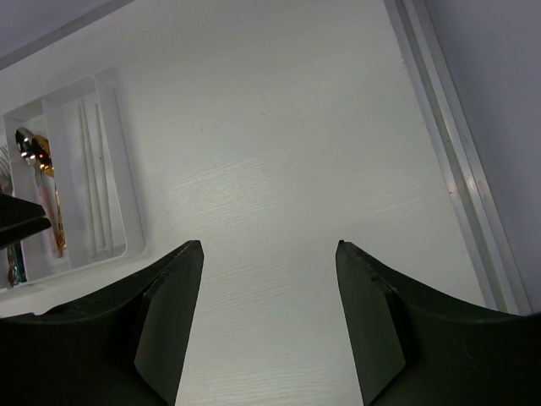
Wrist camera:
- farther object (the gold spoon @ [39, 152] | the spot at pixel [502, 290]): The gold spoon @ [39, 152]
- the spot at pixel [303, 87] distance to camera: 415 mm
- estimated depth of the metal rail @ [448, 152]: 369 mm
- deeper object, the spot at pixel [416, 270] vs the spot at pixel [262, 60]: The spot at pixel [262, 60]
